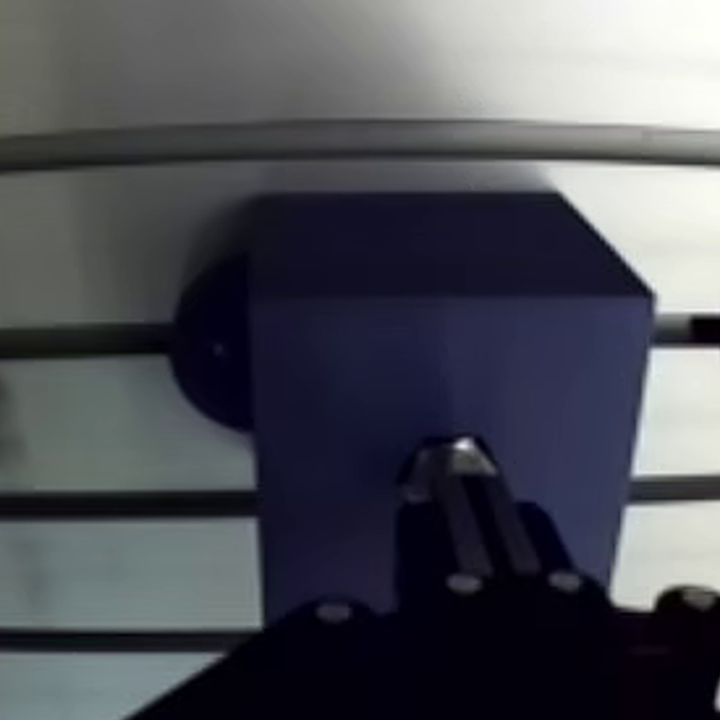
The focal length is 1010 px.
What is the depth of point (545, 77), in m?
0.222
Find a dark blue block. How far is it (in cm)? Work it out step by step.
Pixel: (446, 310)
Edge pixels: (255, 409), (641, 380)
Span in pixels = sqrt((641 - 255)^2 + (409 - 380)^2) = 387 px
Actual span: about 7.3 cm
Depth = focal length * actual span / span in pixels = 1010 * 7.3 / 387 = 19.1 cm
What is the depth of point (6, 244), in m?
0.240
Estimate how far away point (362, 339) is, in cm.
17.8
